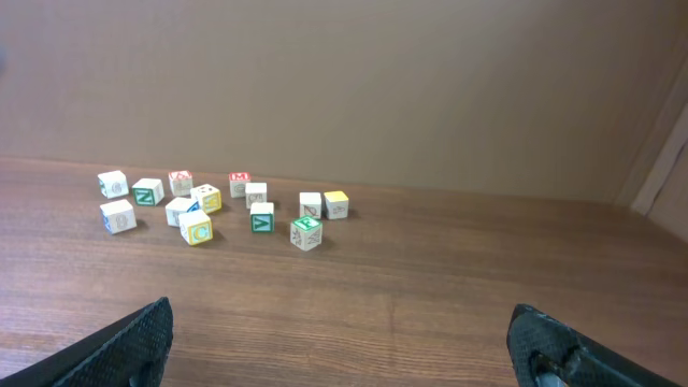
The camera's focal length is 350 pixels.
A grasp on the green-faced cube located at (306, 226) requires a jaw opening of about 40 millimetres.
